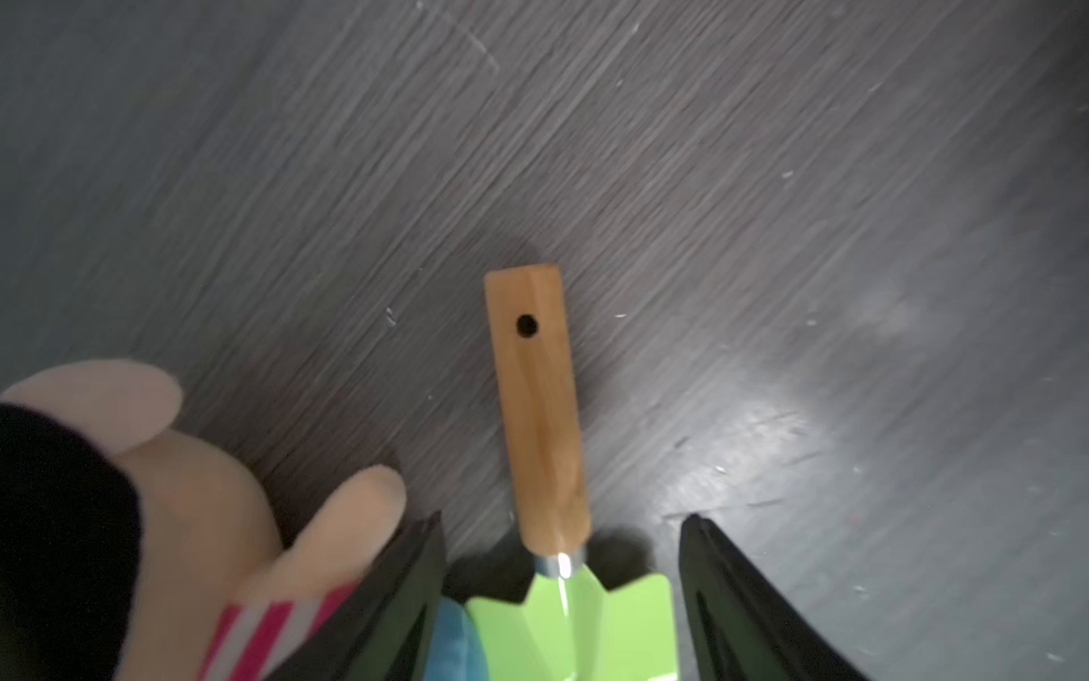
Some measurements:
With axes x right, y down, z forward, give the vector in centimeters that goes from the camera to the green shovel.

(0.9, 9.4, 12.5)

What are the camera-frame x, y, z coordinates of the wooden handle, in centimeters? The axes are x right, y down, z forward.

(-0.8, -0.9, 9.8)

